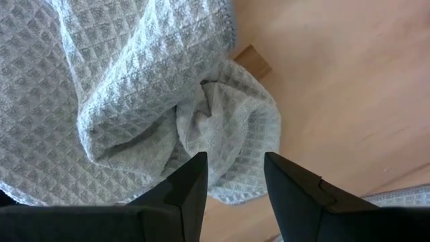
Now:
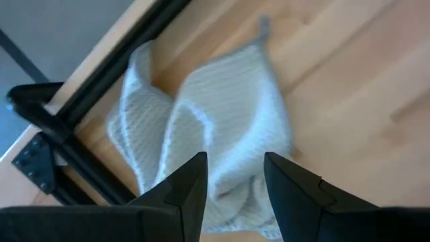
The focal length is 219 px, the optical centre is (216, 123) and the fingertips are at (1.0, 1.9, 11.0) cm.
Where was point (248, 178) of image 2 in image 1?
[168, 112]
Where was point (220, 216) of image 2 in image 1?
[115, 183]
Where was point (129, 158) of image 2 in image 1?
out of view
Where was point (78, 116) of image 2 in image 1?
out of view
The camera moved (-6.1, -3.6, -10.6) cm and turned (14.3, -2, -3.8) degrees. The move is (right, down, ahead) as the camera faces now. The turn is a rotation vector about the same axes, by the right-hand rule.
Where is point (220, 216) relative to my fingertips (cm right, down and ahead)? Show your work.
In image 1: (115, 183)
Lens distortion: small
With the camera's turn undone = (115, 183) rotated by (-14.3, 2, 3.8) degrees = (108, 238)
Parallax in x = 108 − 220 = -112 px
Pixels from centre = 108 − 216 = -108 px
Depth = (focal length × move right − pixels from centre × move ahead) / parallax = (219 × (-6.1) − (-108) × (-10.6)) / (-112) = (-1335.9 − 1144.8) / (-112) = -2480.7 / (-112) = 22.1 cm
Right of the camera = (x − centre x) × depth / focal length = (220 − 216) × 22.1 / 219 = 0.4 cm
Down from the camera = (y − centre y) × depth / focal length = (216 − 123) × 22.1 / 219 = 9.4 cm
Offset = (right, down, depth) − fingertips = (0.4, 9.4, 22.1) − (1.0, 1.9, 11.0) = (-0.6, 7.5, 11.1) cm
Would the fingertips close on that exact spot? no
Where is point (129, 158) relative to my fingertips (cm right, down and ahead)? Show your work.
In image 1: out of view, so can't triangulate
Estimated depth ≈ 24.8 cm
Right of the camera ≈ -10.0 cm
Down from the camera ≈ 4.0 cm
Offset = (right, down, depth) − fingertips = (-10.0, 4.0, 24.8) − (1.0, 1.9, 11.0) = (-11.0, 2.1, 13.8) cm
Would the fingertips close on that exact spot? no
